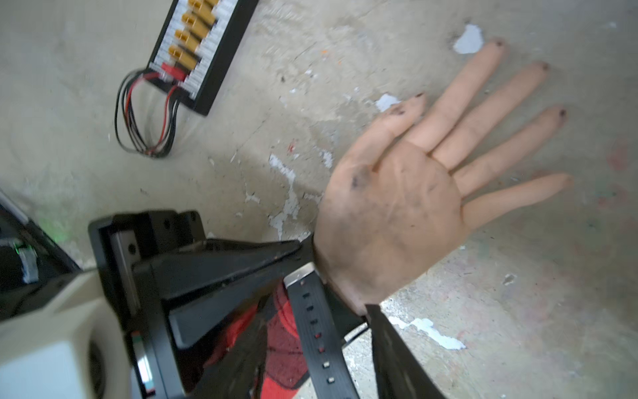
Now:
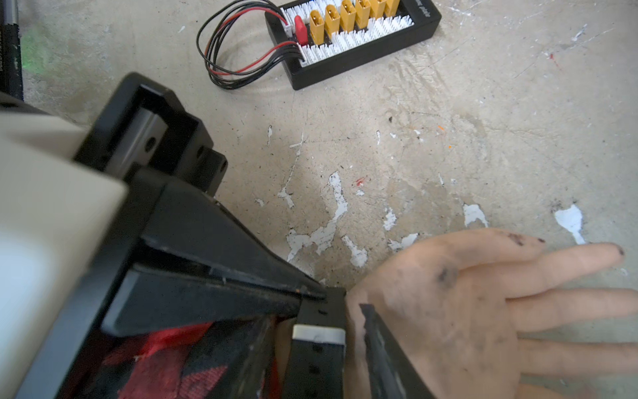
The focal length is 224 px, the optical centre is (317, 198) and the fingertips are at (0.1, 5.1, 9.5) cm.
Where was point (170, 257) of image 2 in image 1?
[186, 295]
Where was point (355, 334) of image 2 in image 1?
[324, 257]
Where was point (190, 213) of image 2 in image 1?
[172, 270]
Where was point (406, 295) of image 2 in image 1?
[339, 212]
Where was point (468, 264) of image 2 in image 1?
[374, 157]
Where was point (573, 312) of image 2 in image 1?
[485, 121]
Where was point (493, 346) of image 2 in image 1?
[428, 196]
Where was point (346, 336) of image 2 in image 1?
[316, 263]
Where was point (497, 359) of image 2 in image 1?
[435, 202]
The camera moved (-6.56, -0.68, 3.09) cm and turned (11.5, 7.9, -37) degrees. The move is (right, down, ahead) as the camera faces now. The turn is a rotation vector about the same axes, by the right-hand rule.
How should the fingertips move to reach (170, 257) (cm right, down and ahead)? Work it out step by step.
Match in image 1: (186, 295)
Lens distortion: small, but non-square pixels can throw off triangulation
Estimated depth: about 8.3 cm
Right of the camera: about -5.4 cm
Down from the camera: about 2.0 cm
From the fingertips = (right, down, depth) - fingertips = (-5.4, 2.0, 8.3) - (0.1, 5.1, 9.5) = (-5.5, -3.1, -1.2) cm
Would the fingertips close on that exact spot? no
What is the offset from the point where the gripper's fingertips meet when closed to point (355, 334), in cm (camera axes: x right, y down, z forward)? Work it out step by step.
Match in image 1: (324, 257)
Lens distortion: small
Without the rotation = (324, 257) rotated by (-11.5, -7.9, 37) degrees = (239, 288)
Shift in x = 239 - 355 = -116 px
Pixels from centre = 239 - 317 = -78 px
Depth = (focal length * move right - pixels from centre * move ahead) / shift = (224 * (-6.56) - (-78) * 3.09) / (-116) = (-1469.44 - (-241.02)) / (-116) = -1228.42 / (-116) = 10.6 cm
Right of the camera: about 1.8 cm
Down from the camera: about 6.0 cm
From the fingertips = (right, down, depth) - fingertips = (1.8, 6.0, 10.6) - (0.1, 5.1, 9.5) = (1.7, 0.9, 1.1) cm
Would the fingertips close on that exact spot? maybe
